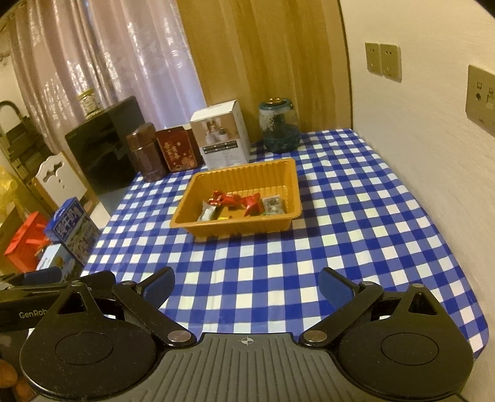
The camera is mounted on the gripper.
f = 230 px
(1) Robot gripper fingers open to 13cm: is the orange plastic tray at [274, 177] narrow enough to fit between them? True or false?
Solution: False
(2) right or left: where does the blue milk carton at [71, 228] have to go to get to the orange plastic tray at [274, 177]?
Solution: Right
